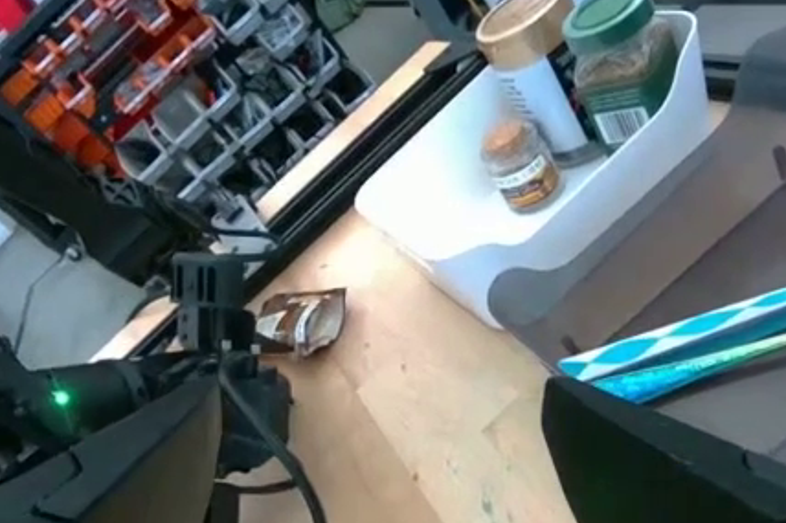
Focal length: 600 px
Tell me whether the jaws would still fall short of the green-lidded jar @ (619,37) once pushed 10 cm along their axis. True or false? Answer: True.
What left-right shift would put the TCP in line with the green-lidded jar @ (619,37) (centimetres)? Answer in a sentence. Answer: Lining my fingers up with the green-lidded jar @ (619,37) takes a sideways move of 14.4 cm right.
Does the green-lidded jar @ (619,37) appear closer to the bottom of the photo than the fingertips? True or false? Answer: False.
